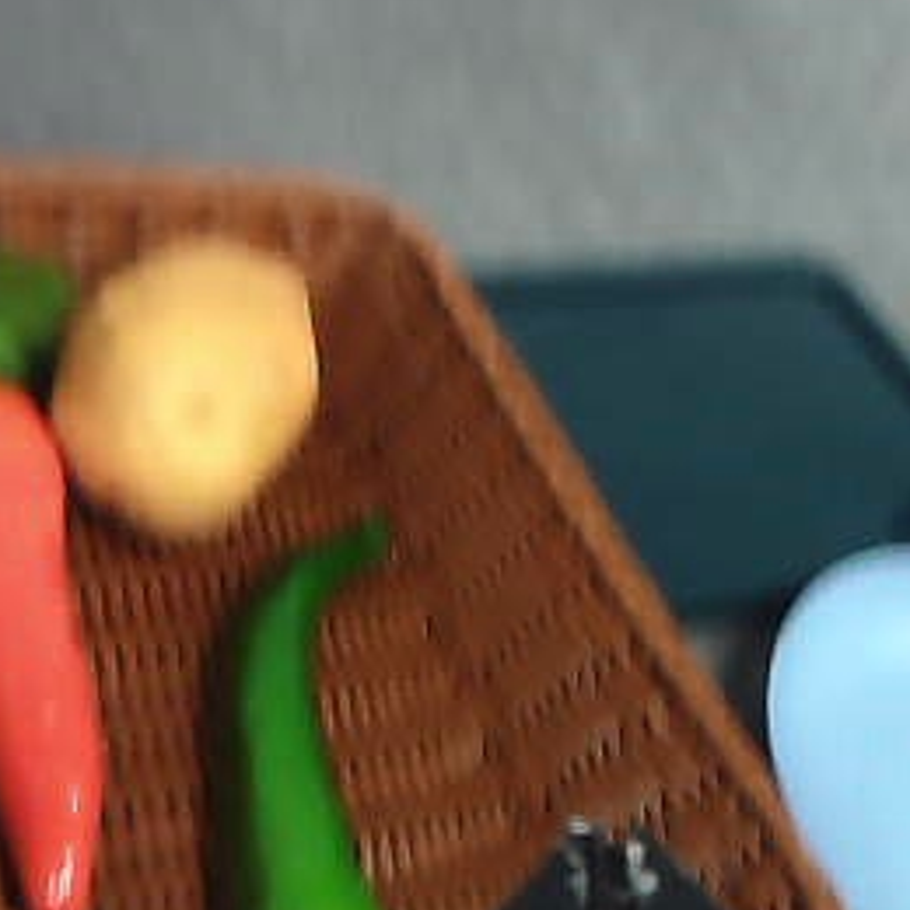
- Ignoring the half of the frame that the yellow-brown potato is in, which half remains to look at, right or left?
= right
- Is the yellow-brown potato neither right of the centre nor in the exact middle of the photo?
= yes
- Would the dark-green pepper at (288, 810) have a smaller row number than the yellow-brown potato in an image array where row 0 is the top?
= no
- Scanning the photo from top to bottom, do you reach the dark-green pepper at (288, 810) after the yellow-brown potato?
= yes
